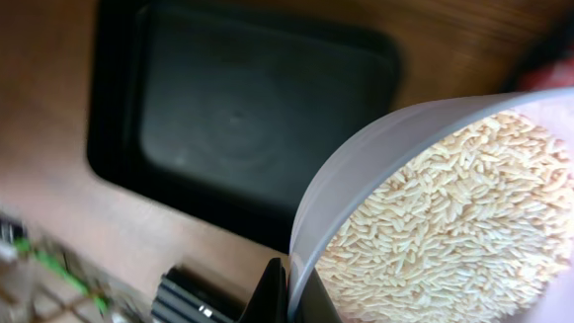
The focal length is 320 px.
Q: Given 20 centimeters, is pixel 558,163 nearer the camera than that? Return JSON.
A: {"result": true}
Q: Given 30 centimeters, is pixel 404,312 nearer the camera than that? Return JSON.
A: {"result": true}
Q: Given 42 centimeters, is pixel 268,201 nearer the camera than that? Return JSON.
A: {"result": true}
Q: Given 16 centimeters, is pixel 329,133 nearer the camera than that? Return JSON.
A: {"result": false}
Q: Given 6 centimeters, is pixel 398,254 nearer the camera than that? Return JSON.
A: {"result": false}
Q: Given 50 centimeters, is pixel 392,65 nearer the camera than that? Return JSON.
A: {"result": true}
